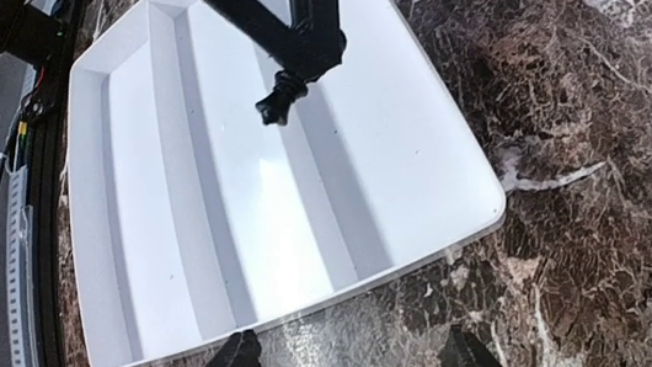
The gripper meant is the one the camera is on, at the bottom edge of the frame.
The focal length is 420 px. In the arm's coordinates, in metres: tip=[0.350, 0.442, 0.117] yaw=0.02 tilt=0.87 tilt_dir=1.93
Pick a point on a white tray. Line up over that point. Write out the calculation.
White tray: at (218, 223)
Where the gripper would land: (431, 322)
Offset right in the picture ≈ -0.126 m
Offset up in the picture ≈ 0.054 m
Picture right, in the arm's axes = (cos(yaw), sin(yaw)) = (cos(0.02), sin(0.02)) = (1.000, 0.020)
Picture up, in the arm's axes = (-sin(yaw), cos(yaw)) = (-0.020, 1.000)
Move = offset right · picture right + offset up · picture up = -0.126 · (1.000, 0.020) + 0.054 · (-0.020, 1.000) = (-0.127, 0.051) m
New position = tip + move = (0.350, 0.442) + (-0.127, 0.051) = (0.223, 0.493) m
Distance to move = √((-0.127)² + 0.051²) = 0.137 m
Lined up to begin with (within 0.02 m)? 0.137 ≥ 0.02, so no
